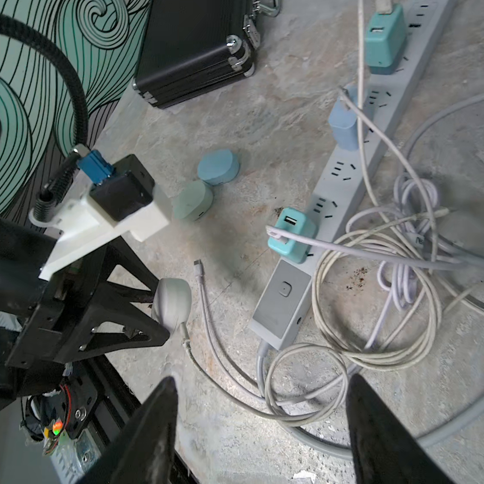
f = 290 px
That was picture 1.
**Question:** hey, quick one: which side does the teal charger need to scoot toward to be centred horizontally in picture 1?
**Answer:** Left

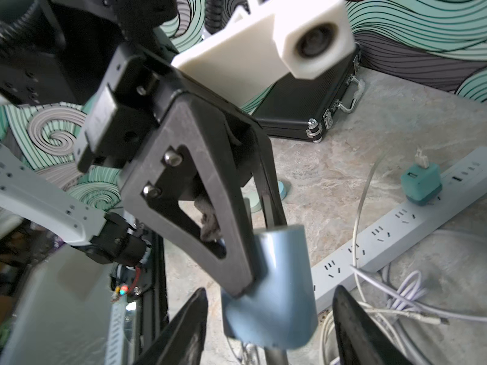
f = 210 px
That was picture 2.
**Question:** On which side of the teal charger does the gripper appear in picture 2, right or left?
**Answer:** Left

